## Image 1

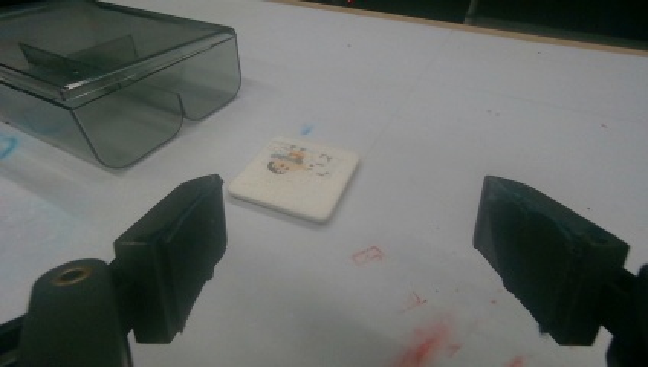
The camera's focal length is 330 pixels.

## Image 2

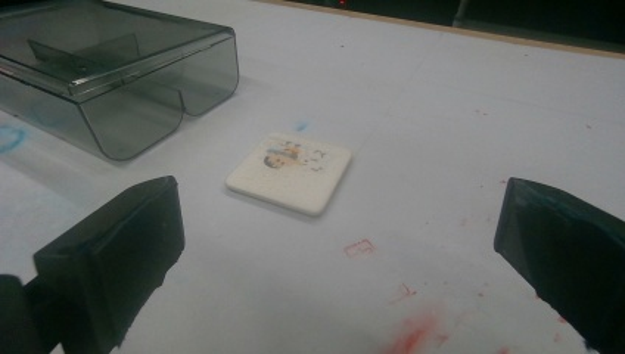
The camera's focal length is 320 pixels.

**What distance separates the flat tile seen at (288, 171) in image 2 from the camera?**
Close to 18.5 centimetres.

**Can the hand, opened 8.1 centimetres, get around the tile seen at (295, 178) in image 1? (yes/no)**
Yes

